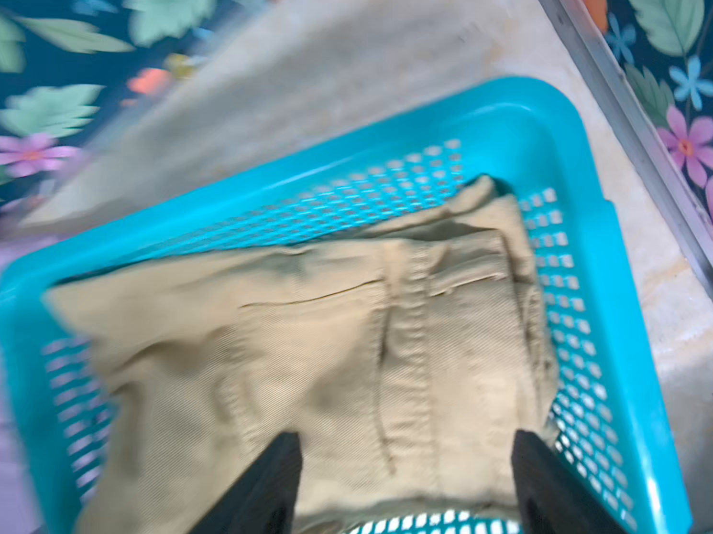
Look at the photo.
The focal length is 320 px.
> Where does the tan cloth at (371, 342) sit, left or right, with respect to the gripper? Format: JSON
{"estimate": "left"}
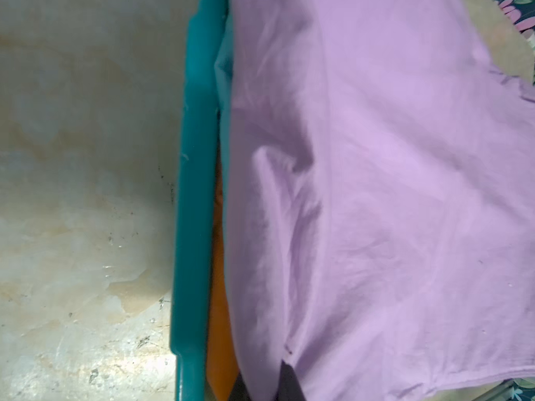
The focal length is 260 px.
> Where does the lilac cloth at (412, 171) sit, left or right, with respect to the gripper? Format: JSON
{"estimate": "right"}
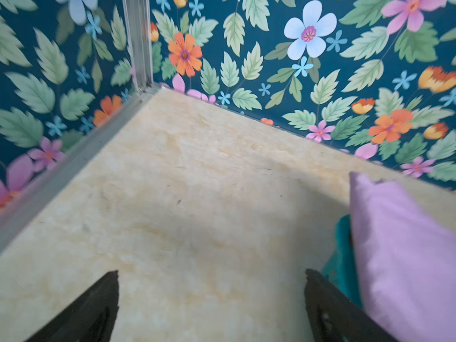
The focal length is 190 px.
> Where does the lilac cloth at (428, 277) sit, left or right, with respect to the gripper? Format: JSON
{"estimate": "right"}
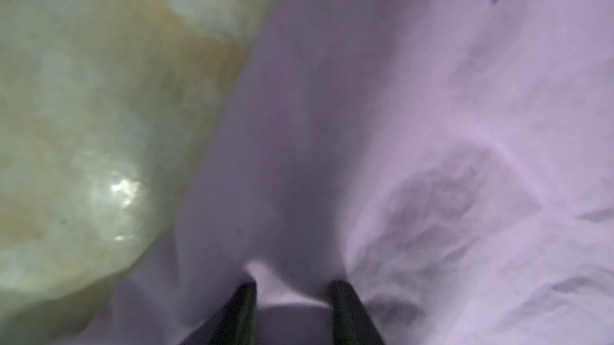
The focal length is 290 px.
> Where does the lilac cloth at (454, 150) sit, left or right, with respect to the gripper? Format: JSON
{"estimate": "right"}
